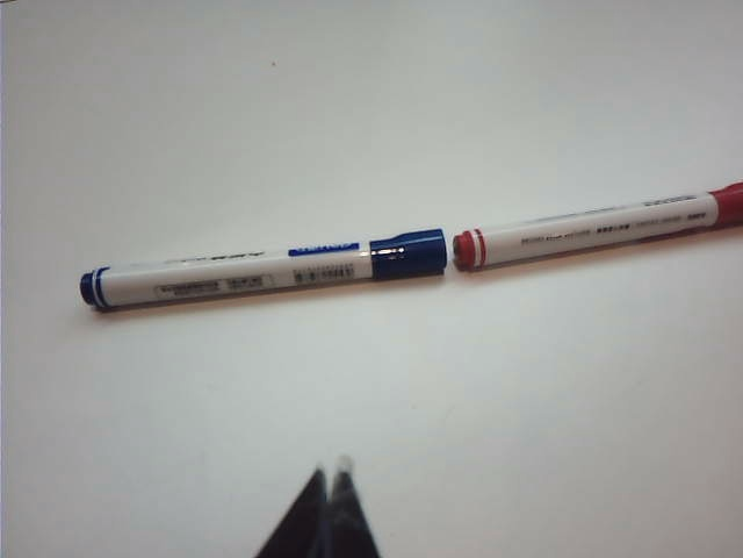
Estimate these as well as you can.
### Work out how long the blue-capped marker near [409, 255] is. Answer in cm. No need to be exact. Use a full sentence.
The span of the blue-capped marker near [409, 255] along its longest direction is 14 centimeters.

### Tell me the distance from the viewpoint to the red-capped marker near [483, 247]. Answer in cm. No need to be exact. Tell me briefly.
The depth of the red-capped marker near [483, 247] is 21 centimeters.

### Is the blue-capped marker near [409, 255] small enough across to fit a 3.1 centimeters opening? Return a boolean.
True

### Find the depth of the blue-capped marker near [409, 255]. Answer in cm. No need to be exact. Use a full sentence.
From where the picture was taken, the blue-capped marker near [409, 255] is about 21 centimeters away.

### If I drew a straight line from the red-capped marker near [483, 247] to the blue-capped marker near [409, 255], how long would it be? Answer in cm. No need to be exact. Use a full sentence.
The Euclidean distance from the red-capped marker near [483, 247] to the blue-capped marker near [409, 255] measures 3 centimeters.

